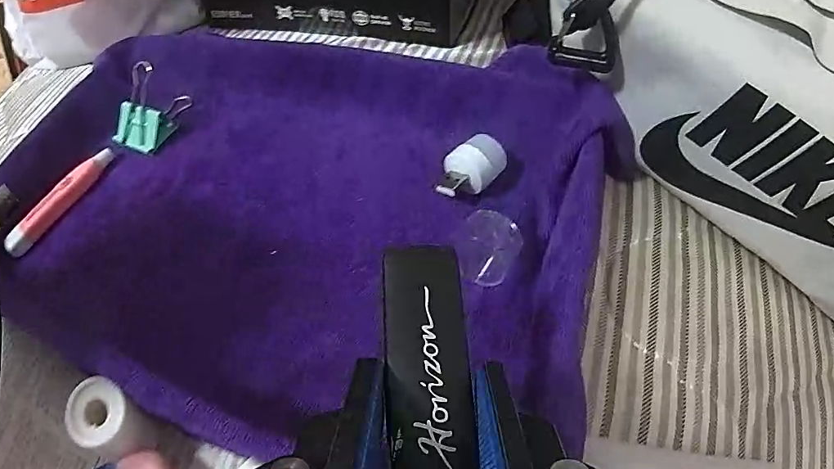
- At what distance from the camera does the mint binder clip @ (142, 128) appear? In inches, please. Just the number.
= 10.3
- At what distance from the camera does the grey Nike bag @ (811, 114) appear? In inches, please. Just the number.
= 5.9
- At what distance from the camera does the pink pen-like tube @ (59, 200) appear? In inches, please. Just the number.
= 9.3
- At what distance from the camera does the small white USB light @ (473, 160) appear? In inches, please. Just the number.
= 9.0
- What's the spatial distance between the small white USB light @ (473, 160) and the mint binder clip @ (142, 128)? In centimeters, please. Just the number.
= 20.0
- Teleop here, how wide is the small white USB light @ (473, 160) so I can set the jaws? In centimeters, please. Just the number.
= 2.4
